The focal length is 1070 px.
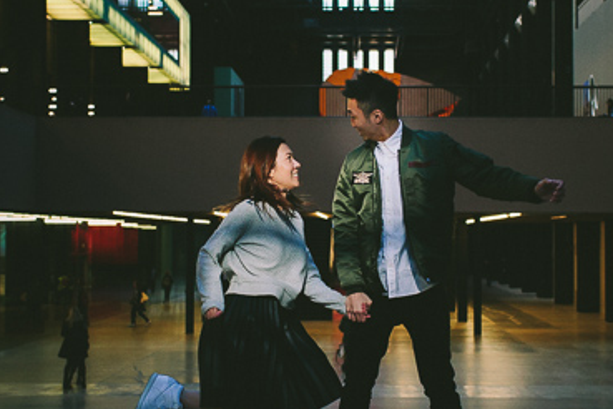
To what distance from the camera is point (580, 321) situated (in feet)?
117

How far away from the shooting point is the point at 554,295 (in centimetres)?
4805

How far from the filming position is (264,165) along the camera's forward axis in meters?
5.71

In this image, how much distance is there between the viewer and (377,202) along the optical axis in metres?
4.85

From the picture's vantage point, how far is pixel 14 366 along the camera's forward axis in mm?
22087

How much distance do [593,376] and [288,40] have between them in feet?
144

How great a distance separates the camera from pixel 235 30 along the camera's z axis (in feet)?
194

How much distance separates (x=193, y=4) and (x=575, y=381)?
106 ft

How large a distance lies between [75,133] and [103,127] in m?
0.71

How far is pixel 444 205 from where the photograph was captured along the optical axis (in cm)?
487

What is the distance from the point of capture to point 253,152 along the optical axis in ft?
19.0

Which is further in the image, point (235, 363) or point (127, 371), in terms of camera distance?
point (127, 371)

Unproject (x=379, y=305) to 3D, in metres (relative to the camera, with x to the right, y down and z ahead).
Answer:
(0.33, 0.45, 4.79)

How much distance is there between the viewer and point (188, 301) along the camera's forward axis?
91.3 ft

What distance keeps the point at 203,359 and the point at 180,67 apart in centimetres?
3950

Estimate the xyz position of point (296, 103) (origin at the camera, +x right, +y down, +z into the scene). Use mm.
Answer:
(-252, -2643, 27985)

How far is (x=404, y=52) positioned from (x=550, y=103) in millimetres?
34603

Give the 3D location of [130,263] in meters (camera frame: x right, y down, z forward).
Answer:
(-7.46, 2.50, 45.59)

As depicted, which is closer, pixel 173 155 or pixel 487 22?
pixel 173 155

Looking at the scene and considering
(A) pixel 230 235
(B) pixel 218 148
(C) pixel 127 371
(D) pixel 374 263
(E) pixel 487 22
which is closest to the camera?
(D) pixel 374 263

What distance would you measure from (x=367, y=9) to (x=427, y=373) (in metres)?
57.7

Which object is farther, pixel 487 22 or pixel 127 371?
pixel 487 22

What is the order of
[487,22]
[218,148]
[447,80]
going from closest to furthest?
1. [218,148]
2. [487,22]
3. [447,80]
